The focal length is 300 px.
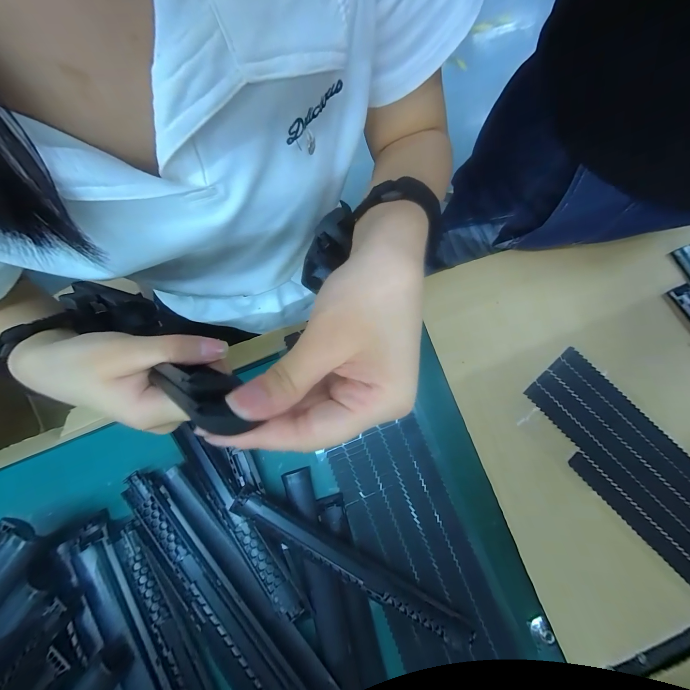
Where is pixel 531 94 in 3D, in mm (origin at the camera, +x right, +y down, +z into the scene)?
(179, -240, 284)

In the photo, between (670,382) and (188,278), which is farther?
(670,382)

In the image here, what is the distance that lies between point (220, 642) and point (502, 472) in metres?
0.29

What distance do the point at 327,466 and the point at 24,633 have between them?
0.26 m

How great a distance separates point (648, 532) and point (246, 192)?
455 millimetres

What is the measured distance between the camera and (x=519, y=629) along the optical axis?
10.54 inches

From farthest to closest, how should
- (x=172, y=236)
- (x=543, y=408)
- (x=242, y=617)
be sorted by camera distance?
(x=543, y=408) → (x=242, y=617) → (x=172, y=236)

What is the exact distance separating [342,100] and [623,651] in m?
0.49

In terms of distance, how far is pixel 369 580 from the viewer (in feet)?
0.85

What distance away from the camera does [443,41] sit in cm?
18.6

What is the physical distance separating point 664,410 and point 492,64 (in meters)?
0.49

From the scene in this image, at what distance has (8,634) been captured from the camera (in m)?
0.23

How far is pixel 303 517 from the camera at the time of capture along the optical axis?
272 millimetres

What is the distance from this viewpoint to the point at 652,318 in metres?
0.33

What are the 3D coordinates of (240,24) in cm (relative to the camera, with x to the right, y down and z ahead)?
(-4.0, -12.4, 11.5)

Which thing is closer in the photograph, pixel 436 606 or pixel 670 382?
pixel 436 606

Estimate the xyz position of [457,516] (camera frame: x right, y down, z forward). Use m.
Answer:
(0.108, 0.164, 0.284)

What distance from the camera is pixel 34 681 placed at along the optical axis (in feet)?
0.74

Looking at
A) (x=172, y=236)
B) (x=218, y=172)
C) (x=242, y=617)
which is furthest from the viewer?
(x=242, y=617)

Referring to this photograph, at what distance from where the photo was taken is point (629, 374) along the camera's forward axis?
1.029 ft

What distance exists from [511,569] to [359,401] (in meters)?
0.29

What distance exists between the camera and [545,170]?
0.904 feet

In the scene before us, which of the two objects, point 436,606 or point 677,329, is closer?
point 436,606
